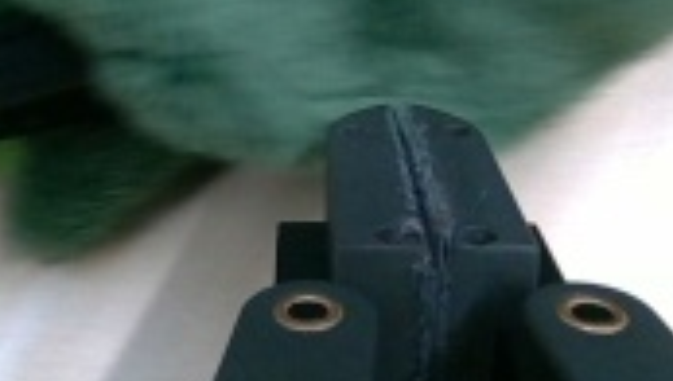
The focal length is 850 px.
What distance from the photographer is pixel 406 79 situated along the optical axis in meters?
0.107

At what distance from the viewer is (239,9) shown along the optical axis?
114mm

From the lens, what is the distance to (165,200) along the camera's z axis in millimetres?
139

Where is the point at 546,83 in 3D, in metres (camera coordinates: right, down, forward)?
(0.028, -0.014, 0.112)

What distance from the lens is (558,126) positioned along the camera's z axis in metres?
0.150

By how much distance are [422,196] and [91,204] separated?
0.064 meters

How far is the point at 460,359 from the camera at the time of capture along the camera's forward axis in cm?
8.0

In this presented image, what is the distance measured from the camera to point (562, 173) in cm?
14.7

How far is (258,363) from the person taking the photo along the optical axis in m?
0.067

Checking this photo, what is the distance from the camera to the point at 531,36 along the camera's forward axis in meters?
0.107

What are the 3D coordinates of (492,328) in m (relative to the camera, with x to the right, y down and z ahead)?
(0.014, 0.013, 0.080)

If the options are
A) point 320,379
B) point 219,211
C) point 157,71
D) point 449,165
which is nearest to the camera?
point 320,379

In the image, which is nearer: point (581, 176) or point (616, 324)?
point (616, 324)

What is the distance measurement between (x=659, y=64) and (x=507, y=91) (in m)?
0.061

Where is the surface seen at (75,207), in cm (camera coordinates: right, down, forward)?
(-4.0, 0.3, 13.0)

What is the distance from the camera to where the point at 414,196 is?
86mm

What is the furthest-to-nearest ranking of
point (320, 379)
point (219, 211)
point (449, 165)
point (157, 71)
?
point (219, 211)
point (157, 71)
point (449, 165)
point (320, 379)

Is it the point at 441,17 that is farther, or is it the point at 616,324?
the point at 441,17

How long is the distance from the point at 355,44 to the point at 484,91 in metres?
0.019

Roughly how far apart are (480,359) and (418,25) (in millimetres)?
42

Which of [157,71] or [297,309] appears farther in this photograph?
[157,71]

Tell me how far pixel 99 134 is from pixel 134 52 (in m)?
0.023
